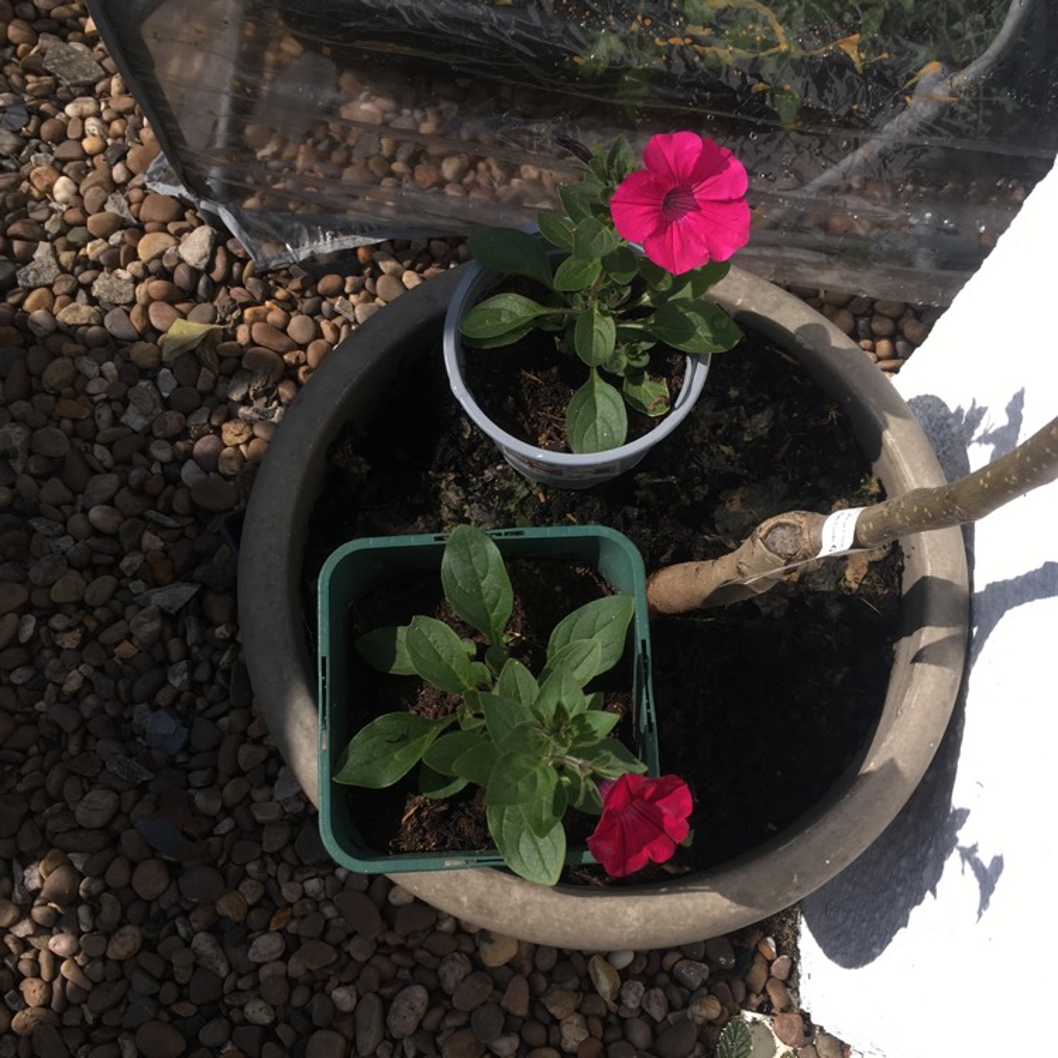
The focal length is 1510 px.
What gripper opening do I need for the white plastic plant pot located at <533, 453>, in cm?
10.4 cm
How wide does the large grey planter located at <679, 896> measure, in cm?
33.2 cm
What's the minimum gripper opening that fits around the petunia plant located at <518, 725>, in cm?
13.8 cm
